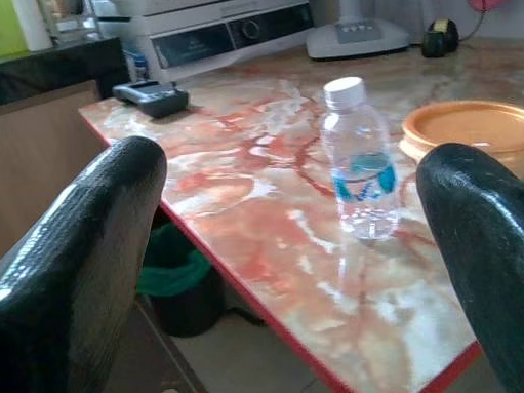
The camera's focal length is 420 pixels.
Judging by the image, how wide do you think the white cap at x=345, y=92 is? In mm, please. Tell me briefly.
Approximately 29 mm.
Report the depth value at the white cap at x=345, y=92. In mm, please. Answer in a sentence.
The depth is 306 mm.
